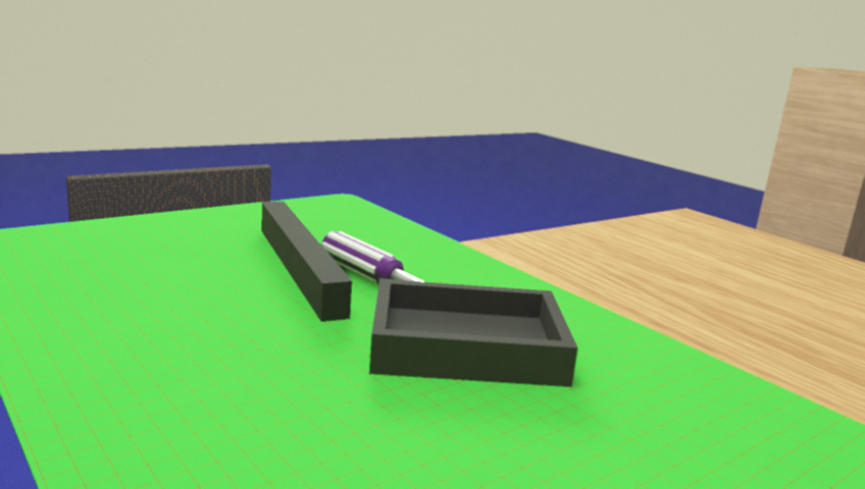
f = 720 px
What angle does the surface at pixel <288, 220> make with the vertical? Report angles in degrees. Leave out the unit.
90
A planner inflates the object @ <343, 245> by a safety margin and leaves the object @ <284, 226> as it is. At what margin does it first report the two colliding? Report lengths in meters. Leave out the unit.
0.009
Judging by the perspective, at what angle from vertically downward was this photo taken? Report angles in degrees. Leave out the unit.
72
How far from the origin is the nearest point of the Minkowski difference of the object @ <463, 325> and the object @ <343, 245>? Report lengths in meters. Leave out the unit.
0.013
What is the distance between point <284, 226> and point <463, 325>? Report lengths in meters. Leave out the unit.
0.162
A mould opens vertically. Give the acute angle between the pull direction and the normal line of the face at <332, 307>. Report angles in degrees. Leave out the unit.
90
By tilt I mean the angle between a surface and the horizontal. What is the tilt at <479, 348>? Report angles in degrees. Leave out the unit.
90
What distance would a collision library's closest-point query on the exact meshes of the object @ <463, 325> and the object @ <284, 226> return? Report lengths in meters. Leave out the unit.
0.015
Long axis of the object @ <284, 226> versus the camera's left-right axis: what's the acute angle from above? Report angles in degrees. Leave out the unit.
66
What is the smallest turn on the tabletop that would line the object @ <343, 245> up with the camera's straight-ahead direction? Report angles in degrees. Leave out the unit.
44
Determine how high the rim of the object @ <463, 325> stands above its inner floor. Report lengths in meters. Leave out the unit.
0.015
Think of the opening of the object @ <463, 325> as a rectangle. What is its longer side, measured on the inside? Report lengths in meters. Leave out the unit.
0.089
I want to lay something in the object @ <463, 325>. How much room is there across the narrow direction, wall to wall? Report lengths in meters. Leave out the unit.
0.062
